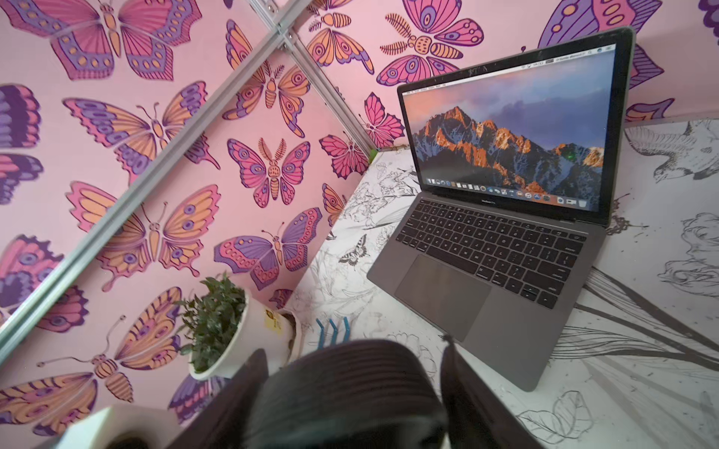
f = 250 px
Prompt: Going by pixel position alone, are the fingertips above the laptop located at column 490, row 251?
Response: No.

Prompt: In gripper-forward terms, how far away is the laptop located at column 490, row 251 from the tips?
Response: 26.2 centimeters.

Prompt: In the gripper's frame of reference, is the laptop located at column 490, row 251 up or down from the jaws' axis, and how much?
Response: 12.3 centimeters down.

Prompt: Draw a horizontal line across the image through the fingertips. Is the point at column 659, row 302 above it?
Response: Yes.

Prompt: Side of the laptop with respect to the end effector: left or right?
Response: Right.

